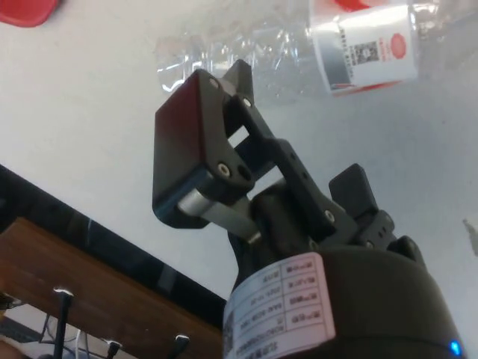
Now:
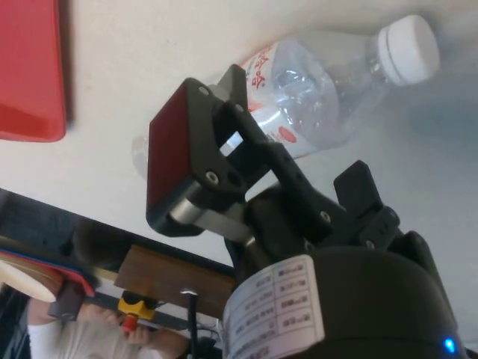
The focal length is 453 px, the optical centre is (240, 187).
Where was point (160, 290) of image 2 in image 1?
[26, 284]
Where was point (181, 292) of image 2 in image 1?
[55, 289]
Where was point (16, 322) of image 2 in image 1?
out of view
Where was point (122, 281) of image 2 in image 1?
out of view
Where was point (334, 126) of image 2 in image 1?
[450, 50]
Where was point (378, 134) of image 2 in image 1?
[419, 104]
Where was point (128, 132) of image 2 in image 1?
[127, 40]
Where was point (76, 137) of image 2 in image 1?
[48, 33]
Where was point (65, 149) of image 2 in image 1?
[20, 49]
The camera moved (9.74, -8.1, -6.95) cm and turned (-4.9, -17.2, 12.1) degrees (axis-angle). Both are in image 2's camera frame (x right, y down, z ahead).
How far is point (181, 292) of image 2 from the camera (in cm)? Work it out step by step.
Match in image 1: (55, 289)
Lens distortion: small
Corrected for the turn = (55, 289) rotated by (4.9, 17.2, -12.1) degrees = (220, 264)
Parallax in x = 220 - 181 = 39 px
Pixels from centre = 220 - 240 = -20 px
Depth = (focal length · move right - pixels from centre · move ahead) / parallax = (453 · 9.74 - (-20) · (-6.95)) / 39 = (4412.22 - 139) / 39 = 4273.22 / 39 = 109.6 cm
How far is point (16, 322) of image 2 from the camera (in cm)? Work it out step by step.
Match in image 1: out of view, so can't triangulate
Depth by eye ≈ 419.7 cm
